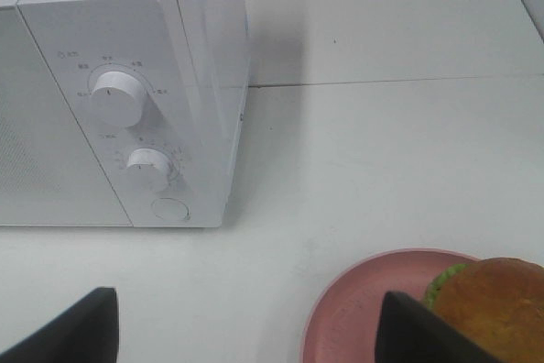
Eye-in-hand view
**The round pink plate at x=342, y=358: does the gripper go up or down in its camera picture to point straight at it?**
down

**how far left or right do the fingers have to go to be in line with the glossy golden-brown bun at x=498, y=307
Give it in mm.**
right by 153 millimetres

**Sideways move to line up with the round pink plate at x=342, y=358, please. Give it in mm.**
right by 78 millimetres

**How far does the hand need to go straight ahead to be even with the glossy golden-brown bun at x=498, y=307? Give it in mm.**
135 millimetres

**Camera distance of the round pink plate at x=342, y=358? Give it in mm.**
371 millimetres

